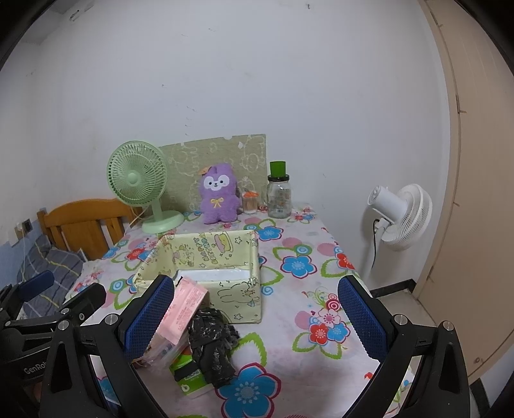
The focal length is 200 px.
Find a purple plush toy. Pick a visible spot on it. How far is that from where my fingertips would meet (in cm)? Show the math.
Where the fingertips would meet: at (256, 274), depth ≈ 12.9 cm
Purple plush toy: at (218, 195), depth ≈ 64.9 cm
Ahead = object depth - fingertip depth = 64.9 - 12.9 = 52.0 cm
Right of the fingertips ≈ -12.4 cm
Down from the fingertips ≈ -12.1 cm
Total distance = √(ahead² + right² + down²) = √(52.0² + (-12.4)² + (-12.1)²) = 54.8 cm
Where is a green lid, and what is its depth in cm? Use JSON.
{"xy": [278, 169], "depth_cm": 60.8}
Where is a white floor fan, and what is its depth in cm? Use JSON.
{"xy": [398, 214], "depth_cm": 61.3}
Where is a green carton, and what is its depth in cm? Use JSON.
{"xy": [188, 375], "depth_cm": 18.4}
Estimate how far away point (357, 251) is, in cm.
90.4
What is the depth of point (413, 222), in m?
0.535
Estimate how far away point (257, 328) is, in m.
0.284
